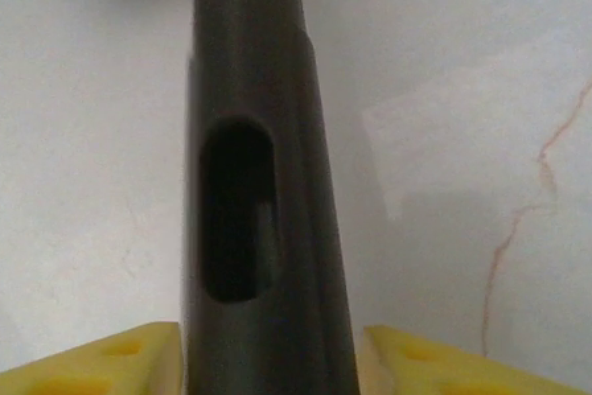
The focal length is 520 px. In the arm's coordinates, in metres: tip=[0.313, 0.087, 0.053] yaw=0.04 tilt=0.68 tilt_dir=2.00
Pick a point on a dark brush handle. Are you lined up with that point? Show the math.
Dark brush handle: at (262, 204)
Where the gripper would land, going straight down: (273, 349)
Gap right in the image ≈ 0.004 m
Gap up in the image ≈ 0.025 m
Image right, in the arm's axes = (cos(yaw), sin(yaw)) = (cos(0.04), sin(0.04)) = (0.999, 0.040)
Image up, in the arm's axes = (-sin(yaw), cos(yaw)) = (-0.040, 0.999)
Move = gap right × image right + gap up × image up = 0.004 × (0.999, 0.040) + 0.025 × (-0.040, 0.999) = (0.003, 0.025) m
Goal = tip + move = (0.313, 0.087) + (0.003, 0.025) = (0.316, 0.112) m
Length of the move = √(0.003² + 0.025²) = 0.025 m
Lined up (within 0.02 m)? 0.025 ≥ 0.02, so no
